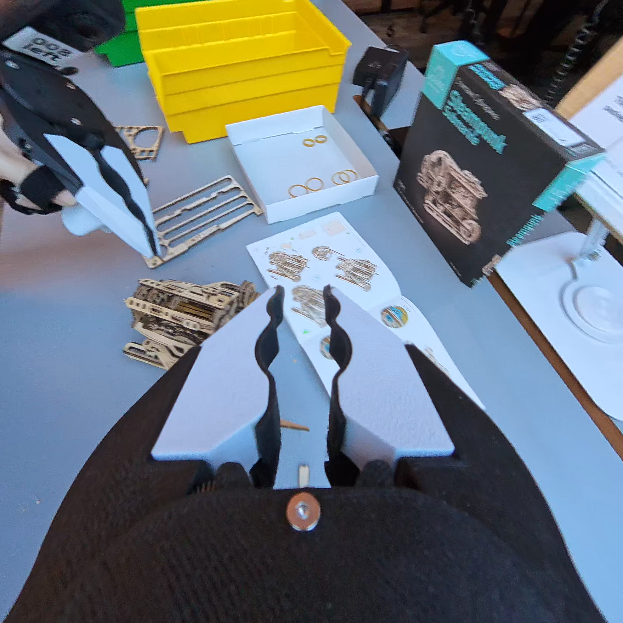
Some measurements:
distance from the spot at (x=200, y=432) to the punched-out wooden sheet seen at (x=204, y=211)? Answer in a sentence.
The distance is about 0.390 metres.
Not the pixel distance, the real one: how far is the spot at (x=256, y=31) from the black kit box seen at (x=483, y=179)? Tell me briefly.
Somewhere around 0.529 metres.
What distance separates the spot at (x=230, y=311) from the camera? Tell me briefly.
Roughly 0.272 metres from the viewpoint.
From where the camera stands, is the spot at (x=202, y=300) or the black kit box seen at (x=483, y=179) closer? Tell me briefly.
Looks like the spot at (x=202, y=300).
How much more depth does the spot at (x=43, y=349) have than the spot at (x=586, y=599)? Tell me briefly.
Looks like 0.258 metres.
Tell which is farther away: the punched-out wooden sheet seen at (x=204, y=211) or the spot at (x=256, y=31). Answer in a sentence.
The spot at (x=256, y=31) is the more distant one.
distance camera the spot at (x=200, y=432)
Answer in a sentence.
That's 0.067 metres.
